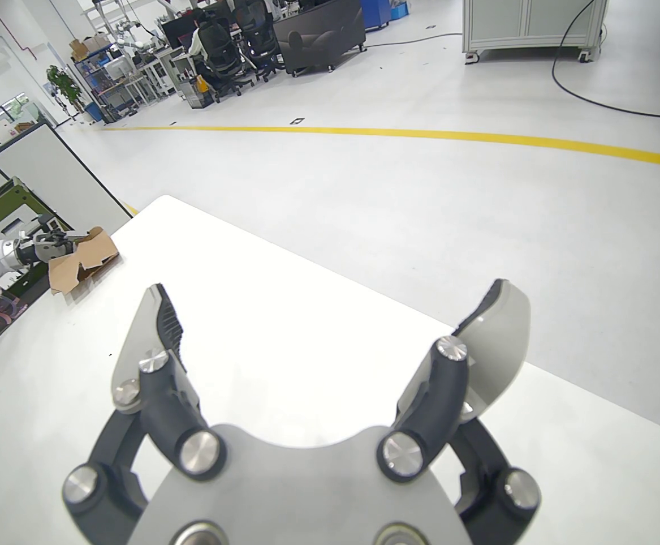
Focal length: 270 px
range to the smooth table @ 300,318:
14 inches.
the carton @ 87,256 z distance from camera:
21 inches.
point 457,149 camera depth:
61 inches.
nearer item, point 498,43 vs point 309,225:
Point 309,225.
